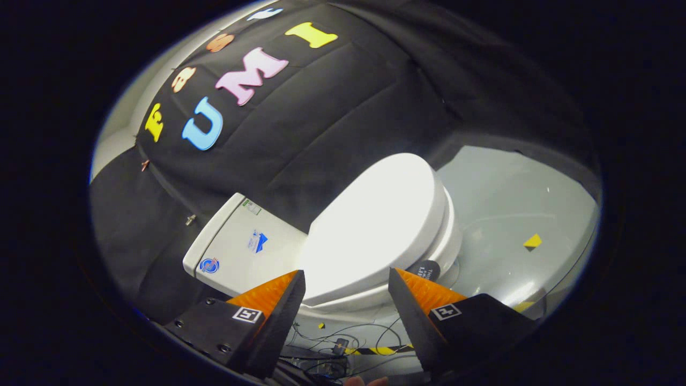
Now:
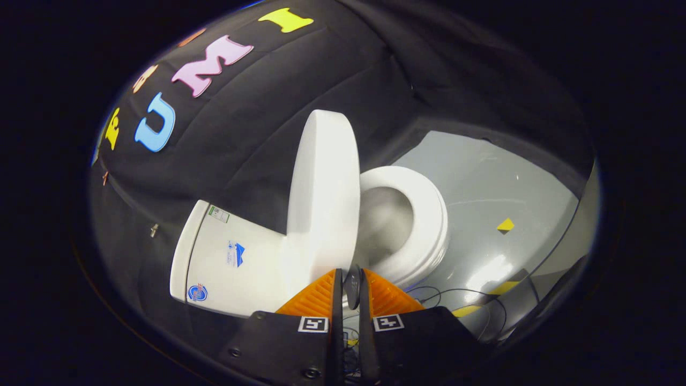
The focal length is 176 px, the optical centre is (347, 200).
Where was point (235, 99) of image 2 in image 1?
[277, 110]
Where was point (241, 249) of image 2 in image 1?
[264, 238]
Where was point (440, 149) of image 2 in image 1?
[473, 164]
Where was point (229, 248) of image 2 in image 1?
[252, 235]
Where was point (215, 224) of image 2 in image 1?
[245, 215]
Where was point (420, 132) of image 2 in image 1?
[454, 147]
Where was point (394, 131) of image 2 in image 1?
[428, 145]
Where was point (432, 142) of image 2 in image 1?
[465, 157]
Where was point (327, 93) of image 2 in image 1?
[360, 106]
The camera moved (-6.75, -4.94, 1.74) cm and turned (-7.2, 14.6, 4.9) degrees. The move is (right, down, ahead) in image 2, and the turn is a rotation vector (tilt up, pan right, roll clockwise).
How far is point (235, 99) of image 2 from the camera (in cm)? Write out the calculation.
Same point in image 1: (277, 110)
Lens distortion: too large to triangulate
Depth ≈ 48.2 cm
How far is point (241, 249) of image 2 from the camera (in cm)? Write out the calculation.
Same point in image 1: (264, 238)
Lens distortion: too large to triangulate
Depth ≈ 37.6 cm
